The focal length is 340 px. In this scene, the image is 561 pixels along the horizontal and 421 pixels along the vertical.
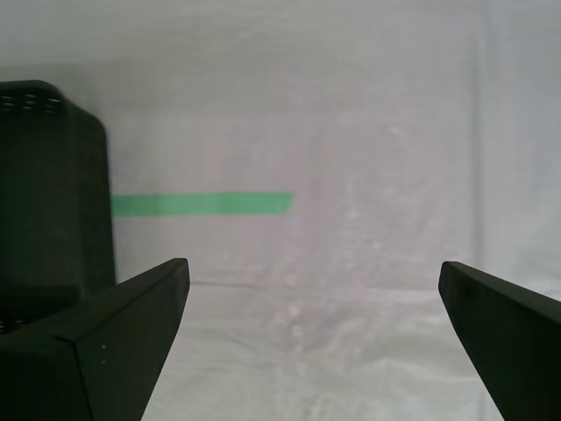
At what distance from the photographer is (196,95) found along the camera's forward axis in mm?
298

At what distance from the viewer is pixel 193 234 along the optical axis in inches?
11.79

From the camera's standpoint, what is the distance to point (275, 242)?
0.979ft

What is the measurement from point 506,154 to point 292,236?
0.202 metres

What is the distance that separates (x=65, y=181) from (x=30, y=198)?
0.035 m

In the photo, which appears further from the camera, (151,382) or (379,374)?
(379,374)

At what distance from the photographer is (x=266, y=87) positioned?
0.297 m

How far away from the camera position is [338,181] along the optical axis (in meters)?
0.298

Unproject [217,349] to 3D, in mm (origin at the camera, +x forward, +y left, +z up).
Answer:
(297, 60, -120)

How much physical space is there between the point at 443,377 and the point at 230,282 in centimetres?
20.5

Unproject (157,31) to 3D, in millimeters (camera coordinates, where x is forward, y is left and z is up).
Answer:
(296, 114, 160)

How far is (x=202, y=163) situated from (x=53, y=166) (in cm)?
13.2

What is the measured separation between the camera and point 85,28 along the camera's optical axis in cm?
29.5

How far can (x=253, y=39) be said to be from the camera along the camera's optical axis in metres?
0.296

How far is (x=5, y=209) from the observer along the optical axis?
0.977ft

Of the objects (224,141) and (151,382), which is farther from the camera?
(224,141)

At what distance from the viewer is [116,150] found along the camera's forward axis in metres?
0.299

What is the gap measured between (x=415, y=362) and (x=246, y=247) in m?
0.179

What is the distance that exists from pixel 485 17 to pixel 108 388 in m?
0.371

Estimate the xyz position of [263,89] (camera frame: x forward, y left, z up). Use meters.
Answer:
(0.297, 0.020, 0.109)
